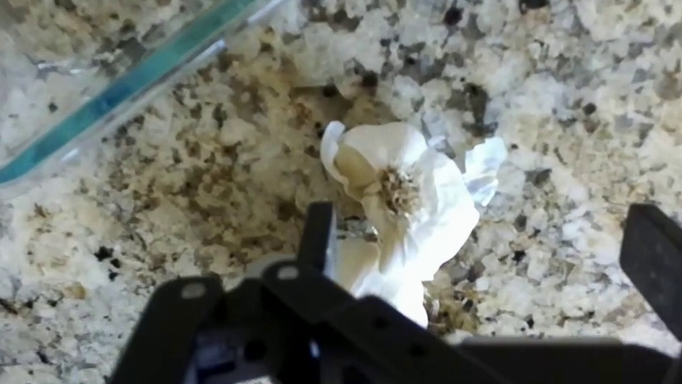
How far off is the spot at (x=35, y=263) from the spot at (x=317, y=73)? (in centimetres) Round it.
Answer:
15cm
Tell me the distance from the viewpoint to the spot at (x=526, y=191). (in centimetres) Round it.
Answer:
21cm
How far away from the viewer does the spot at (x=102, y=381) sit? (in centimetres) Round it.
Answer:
26cm
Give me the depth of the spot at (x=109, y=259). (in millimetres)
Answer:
232mm
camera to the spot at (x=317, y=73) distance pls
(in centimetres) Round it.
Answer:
19cm
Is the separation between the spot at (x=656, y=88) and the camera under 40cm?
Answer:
yes
